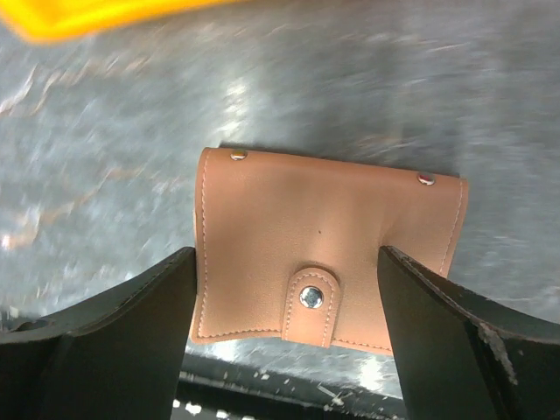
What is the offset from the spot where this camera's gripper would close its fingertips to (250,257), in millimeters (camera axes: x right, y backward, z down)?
(-15, -3, 1)

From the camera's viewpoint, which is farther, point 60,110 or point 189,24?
point 60,110

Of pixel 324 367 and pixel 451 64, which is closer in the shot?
pixel 451 64

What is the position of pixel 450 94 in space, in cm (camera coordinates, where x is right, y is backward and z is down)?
(6.5, -14.1, -4.4)

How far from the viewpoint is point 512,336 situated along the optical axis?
0.062m

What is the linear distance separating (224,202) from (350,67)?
72 mm

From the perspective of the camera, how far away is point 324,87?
150mm

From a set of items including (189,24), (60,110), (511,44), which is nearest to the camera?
(511,44)

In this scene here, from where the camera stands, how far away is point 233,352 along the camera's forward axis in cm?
19.6

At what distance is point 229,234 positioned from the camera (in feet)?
0.494

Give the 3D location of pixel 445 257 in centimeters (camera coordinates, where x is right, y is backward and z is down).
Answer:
(6.5, -14.6, 1.9)

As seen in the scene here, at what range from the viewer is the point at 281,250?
0.151m

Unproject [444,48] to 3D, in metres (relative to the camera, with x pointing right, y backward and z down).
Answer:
(0.061, -0.137, -0.060)

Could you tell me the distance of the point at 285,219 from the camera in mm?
148

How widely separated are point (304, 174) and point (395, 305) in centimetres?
5.8

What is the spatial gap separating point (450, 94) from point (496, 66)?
1.8cm

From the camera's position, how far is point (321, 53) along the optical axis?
147 millimetres

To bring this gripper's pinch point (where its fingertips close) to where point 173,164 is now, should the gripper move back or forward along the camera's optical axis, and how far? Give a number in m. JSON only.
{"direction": "forward", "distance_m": 0.023}

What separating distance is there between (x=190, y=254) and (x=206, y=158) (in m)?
0.038

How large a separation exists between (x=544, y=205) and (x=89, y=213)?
204 mm

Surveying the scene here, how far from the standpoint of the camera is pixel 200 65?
0.158 m

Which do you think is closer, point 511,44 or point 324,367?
point 511,44

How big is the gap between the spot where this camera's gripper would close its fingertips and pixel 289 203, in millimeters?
20

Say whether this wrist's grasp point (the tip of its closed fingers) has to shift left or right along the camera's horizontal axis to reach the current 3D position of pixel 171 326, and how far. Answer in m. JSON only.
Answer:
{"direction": "left", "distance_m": 0.036}

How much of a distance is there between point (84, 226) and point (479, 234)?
185mm

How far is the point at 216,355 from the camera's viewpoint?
20.1 cm

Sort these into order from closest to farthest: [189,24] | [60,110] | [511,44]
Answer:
[511,44], [189,24], [60,110]
